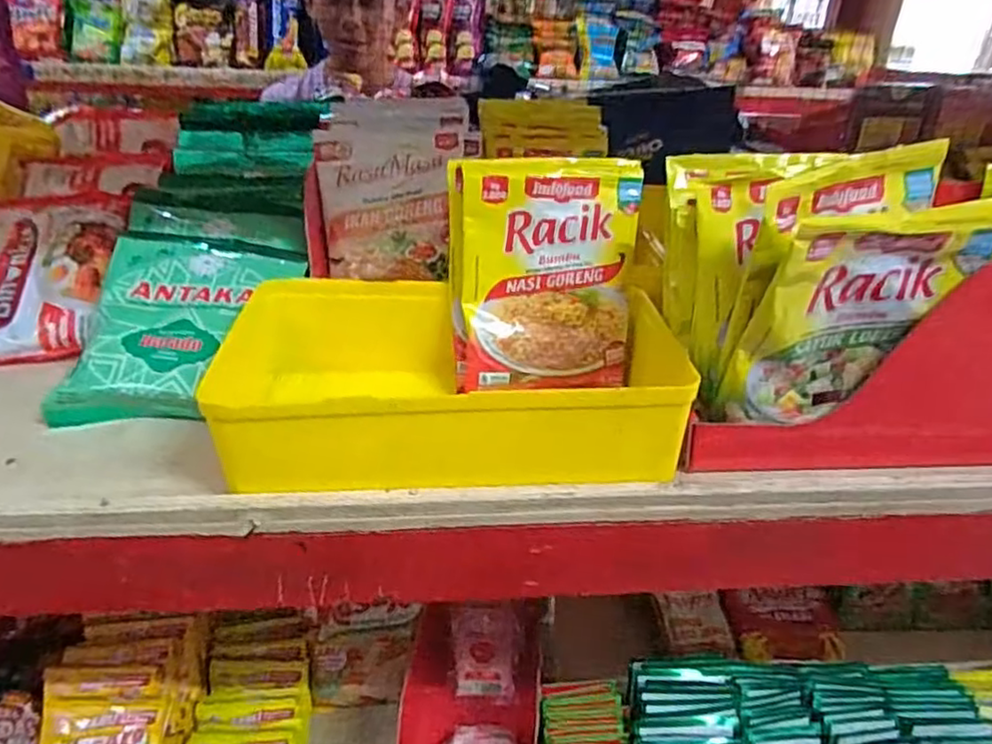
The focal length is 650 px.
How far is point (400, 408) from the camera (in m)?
0.315
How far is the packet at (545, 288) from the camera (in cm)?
36.7
